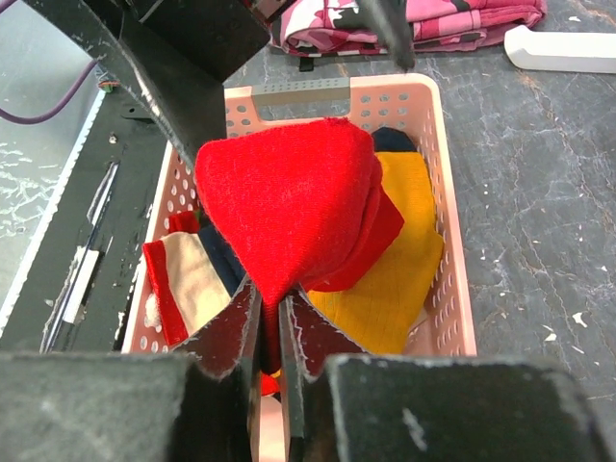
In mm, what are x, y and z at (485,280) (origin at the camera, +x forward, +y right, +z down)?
(335, 138, 39)

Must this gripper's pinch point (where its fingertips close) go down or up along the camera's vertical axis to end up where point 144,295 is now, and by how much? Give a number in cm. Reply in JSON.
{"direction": "down", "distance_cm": 2.7}

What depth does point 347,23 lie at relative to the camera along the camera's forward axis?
1.406 ft

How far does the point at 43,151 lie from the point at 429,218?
42.2 centimetres

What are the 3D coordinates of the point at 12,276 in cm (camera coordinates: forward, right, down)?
(38.1, -28.8, 4.5)

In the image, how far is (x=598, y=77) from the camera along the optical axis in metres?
0.408

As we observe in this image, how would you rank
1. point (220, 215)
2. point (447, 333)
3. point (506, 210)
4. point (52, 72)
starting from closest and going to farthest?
point (220, 215), point (447, 333), point (506, 210), point (52, 72)

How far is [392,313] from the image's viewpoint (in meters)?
0.277

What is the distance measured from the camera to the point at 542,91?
1.338 ft

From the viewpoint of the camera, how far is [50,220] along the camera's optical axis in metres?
0.404

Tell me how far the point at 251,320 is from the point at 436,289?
8.97 inches

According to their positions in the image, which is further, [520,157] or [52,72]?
[52,72]

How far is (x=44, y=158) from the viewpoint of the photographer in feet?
1.458

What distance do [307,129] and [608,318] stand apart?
29.2 cm

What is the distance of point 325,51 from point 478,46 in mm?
155

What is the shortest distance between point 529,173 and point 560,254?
0.249 feet

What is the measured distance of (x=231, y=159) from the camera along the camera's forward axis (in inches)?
5.47

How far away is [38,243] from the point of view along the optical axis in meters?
0.395

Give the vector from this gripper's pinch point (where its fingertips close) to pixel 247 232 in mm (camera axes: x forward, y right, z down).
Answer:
(-23, -5, -17)

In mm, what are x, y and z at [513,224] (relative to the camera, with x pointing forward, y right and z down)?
(353, 167, -5)

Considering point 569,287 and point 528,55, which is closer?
point 569,287

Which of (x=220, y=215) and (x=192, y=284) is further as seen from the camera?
(x=192, y=284)

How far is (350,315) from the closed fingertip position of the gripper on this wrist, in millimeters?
144

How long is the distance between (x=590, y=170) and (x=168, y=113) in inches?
13.96

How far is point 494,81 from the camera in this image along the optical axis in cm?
42.0

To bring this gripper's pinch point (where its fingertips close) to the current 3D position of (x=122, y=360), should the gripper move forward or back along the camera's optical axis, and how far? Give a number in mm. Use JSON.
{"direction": "back", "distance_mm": 116}

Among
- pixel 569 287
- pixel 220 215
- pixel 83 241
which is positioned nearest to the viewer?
pixel 220 215
